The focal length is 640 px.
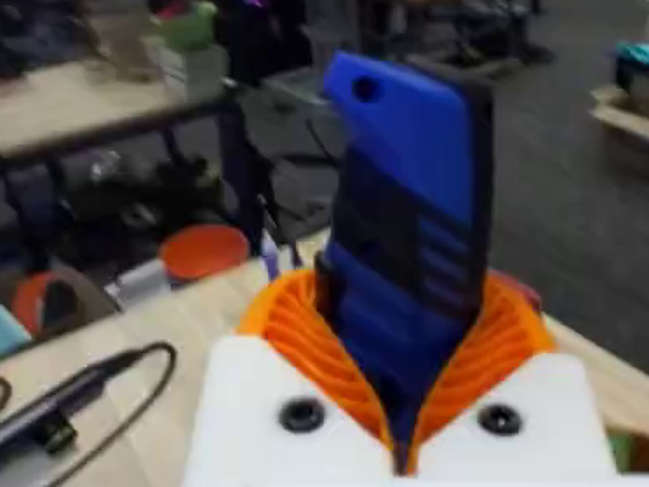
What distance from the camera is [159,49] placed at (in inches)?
94.33

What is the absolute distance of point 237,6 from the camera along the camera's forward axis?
4.861 m

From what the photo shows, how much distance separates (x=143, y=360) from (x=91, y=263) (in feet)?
5.862

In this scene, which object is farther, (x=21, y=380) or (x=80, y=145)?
(x=80, y=145)

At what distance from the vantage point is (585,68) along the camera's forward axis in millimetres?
4861

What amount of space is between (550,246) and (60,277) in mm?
2184

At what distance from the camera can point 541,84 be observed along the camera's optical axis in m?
4.690

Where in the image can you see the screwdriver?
(406, 232)

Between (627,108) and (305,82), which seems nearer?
(627,108)

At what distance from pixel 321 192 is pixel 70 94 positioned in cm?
112.9

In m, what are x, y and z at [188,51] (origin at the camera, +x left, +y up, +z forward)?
(0.464, 0.666, 2.252)

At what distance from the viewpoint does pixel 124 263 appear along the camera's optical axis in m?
2.528

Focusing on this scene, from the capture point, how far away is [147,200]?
104.56 inches

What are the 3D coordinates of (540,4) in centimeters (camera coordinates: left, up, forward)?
(-213.4, 237.4, 610.6)

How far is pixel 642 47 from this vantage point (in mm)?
3451

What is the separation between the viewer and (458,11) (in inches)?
189.83

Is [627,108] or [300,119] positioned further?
[300,119]

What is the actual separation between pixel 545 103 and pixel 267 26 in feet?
7.005
